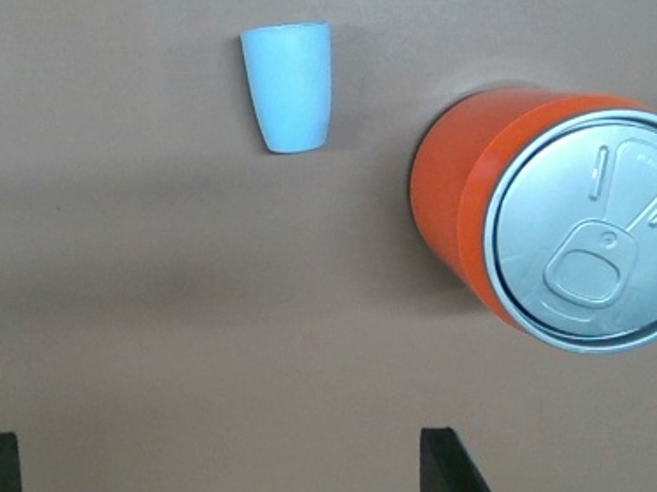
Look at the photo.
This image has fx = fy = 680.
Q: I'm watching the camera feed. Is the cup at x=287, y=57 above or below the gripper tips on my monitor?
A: Above.
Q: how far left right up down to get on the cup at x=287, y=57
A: Right: 32 mm, up: 123 mm.
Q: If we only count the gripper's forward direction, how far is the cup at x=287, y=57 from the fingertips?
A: 404 mm.
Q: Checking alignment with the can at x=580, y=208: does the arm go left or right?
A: Right.
